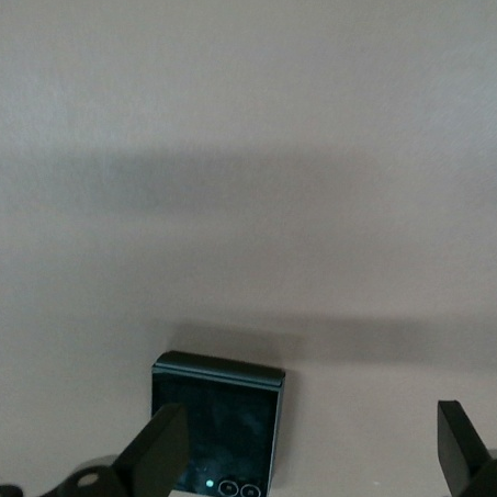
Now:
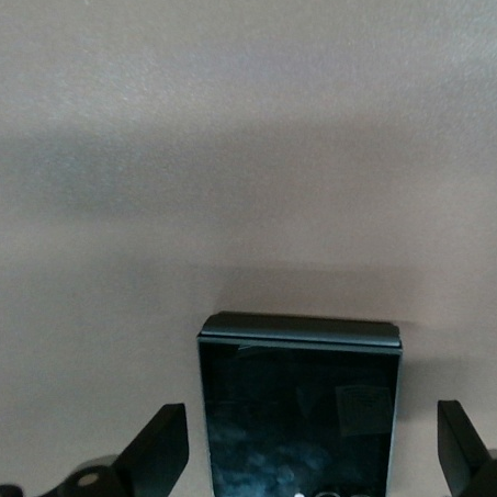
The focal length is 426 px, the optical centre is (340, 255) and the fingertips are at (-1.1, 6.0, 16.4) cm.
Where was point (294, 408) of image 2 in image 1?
[210, 420]
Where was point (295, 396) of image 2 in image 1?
[211, 412]
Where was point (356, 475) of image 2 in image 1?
[248, 470]
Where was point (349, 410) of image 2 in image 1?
[246, 425]
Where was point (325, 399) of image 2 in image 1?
[230, 416]
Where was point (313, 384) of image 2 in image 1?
[223, 405]
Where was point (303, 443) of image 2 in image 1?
[214, 444]
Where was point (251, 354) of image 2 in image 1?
[185, 381]
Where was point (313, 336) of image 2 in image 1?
[227, 373]
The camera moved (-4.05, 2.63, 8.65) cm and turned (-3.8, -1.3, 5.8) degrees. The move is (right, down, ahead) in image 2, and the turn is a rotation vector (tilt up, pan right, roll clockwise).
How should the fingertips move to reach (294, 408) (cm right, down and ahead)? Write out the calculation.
In image 1: (210, 420)
Lens distortion: small
With the camera's turn undone = (210, 420) rotated by (3.8, 1.3, -5.8) degrees = (239, 399)
Disparity in x = 239 - 294 = -55 px
Pixels from centre = 239 - 340 = -101 px
Depth = (focal length * move right - pixels from centre * move ahead) / disparity = (426 * (-4.05) - (-101) * 8.65) / (-55) = (-1725.3 - (-873.65)) / (-55) = -851.65 / (-55) = 15.5 cm
Right of the camera = (x - centre x) * depth / focal length = (294 - 340) * 15.5 / 426 = -1.7 cm
Down from the camera = (y - centre y) * depth / focal length = (408 - 255) * 15.5 / 426 = 5.6 cm
Offset = (right, down, depth) - fingertips = (-1.7, 5.6, 15.5) - (-1.1, 6.0, 16.4) = (-0.6, -0.4, -0.9) cm
Between the fingers? yes
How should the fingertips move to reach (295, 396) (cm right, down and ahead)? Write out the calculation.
In image 1: (211, 412)
Lens distortion: small
With the camera's turn undone = (211, 412) rotated by (3.8, 1.3, -5.8) degrees = (239, 391)
Disparity in x = 239 - 295 = -56 px
Pixels from centre = 239 - 340 = -101 px
Depth = (focal length * move right - pixels from centre * move ahead) / disparity = (426 * (-4.05) - (-101) * 8.65) / (-56) = (-1725.3 - (-873.65)) / (-56) = -851.65 / (-56) = 15.2 cm
Right of the camera = (x - centre x) * depth / focal length = (295 - 340) * 15.2 / 426 = -1.6 cm
Down from the camera = (y - centre y) * depth / focal length = (396 - 255) * 15.2 / 426 = 5.0 cm
Offset = (right, down, depth) - fingertips = (-1.6, 5.0, 15.2) - (-1.1, 6.0, 16.4) = (-0.5, -1.0, -1.2) cm
Between the fingers? yes
